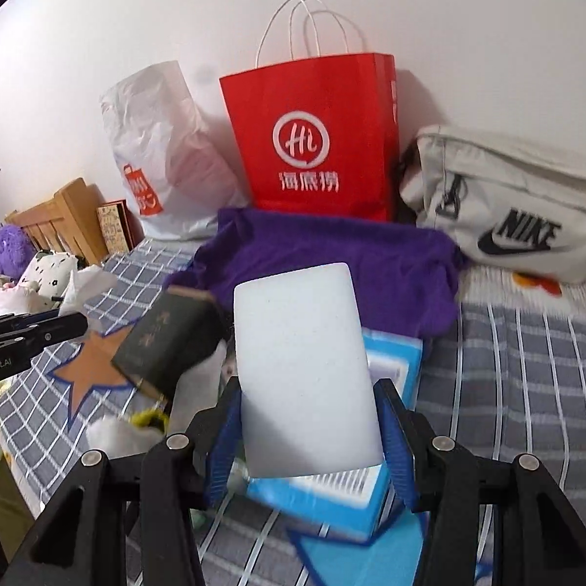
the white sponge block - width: 48 millimetres
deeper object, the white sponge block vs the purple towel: the purple towel
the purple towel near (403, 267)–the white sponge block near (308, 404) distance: 310 millimetres
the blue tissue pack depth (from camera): 162 millimetres
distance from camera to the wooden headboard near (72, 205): 708 millimetres
